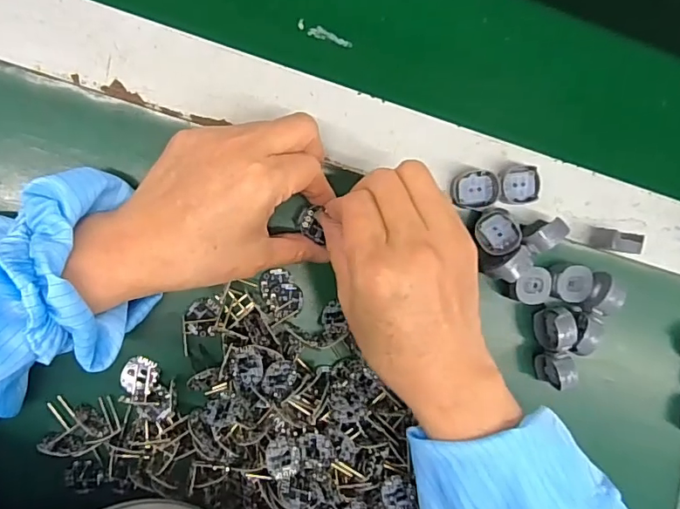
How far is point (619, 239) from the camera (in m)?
0.334
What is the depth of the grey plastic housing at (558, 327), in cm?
34.4
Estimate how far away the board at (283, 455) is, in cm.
31.3
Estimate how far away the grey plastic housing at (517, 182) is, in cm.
33.1
